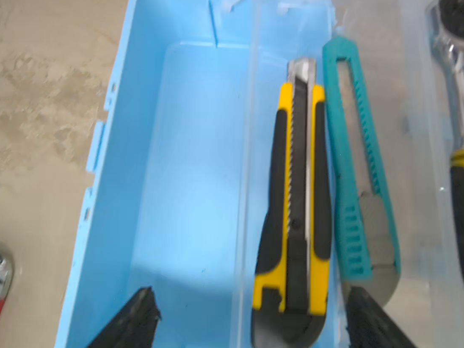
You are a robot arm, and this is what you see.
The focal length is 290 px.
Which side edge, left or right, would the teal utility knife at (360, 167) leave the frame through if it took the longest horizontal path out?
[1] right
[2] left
2
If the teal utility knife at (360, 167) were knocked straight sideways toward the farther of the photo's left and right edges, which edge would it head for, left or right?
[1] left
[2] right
1
